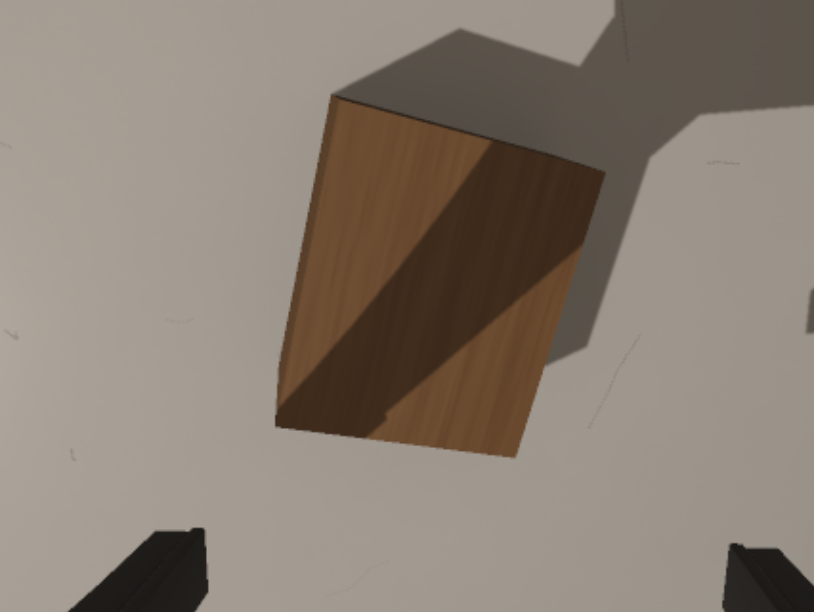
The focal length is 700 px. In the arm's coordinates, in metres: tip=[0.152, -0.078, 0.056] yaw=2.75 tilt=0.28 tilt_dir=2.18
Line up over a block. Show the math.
Block: at (428, 282)
Where the gripper would land: (418, 428)
Gap right in the picture: about -0.003 m
Gap up in the picture: about 0.044 m
Picture right, in the arm's axes = (cos(yaw), sin(yaw)) = (cos(2.75), sin(2.75)) = (-0.924, 0.382)
Picture up, in the arm's axes = (-sin(yaw), cos(yaw)) = (-0.382, -0.924)
Move = gap right * picture right + gap up * picture up = -0.003 * (-0.924, 0.382) + 0.044 * (-0.382, -0.924) = (-0.014, -0.042) m
Goal = tip + move = (0.152, -0.078) + (-0.014, -0.042) = (0.138, -0.120) m
Length of the move = sqrt((-0.014)^2 + (-0.042)^2) = 0.044 m
Already lined up (within 0.02 m)? 0.044 >= 0.02, so no
